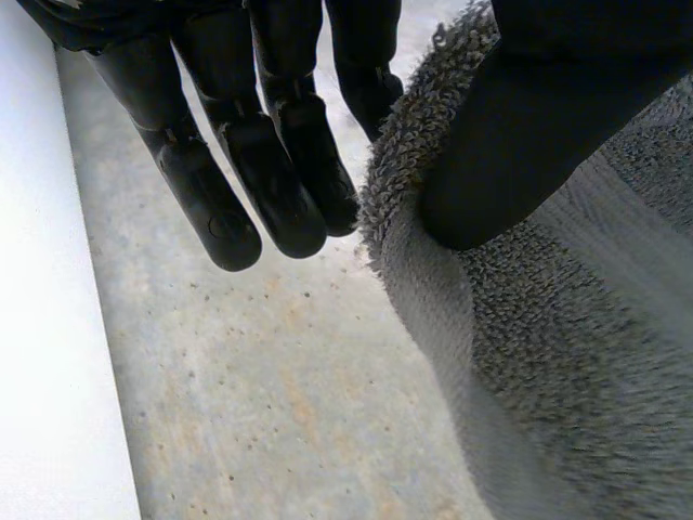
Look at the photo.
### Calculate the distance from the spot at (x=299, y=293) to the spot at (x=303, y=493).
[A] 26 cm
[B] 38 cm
[A]

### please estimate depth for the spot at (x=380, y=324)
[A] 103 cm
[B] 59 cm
[B]

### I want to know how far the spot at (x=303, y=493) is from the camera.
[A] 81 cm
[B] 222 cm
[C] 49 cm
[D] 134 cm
[C]

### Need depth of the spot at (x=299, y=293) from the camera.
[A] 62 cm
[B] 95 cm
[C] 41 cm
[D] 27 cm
[A]

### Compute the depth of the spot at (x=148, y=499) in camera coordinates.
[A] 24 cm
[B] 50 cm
[B]

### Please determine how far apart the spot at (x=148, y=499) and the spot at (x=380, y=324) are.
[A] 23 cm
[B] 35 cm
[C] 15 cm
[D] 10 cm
[B]

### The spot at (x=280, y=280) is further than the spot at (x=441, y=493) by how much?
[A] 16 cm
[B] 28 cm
[A]

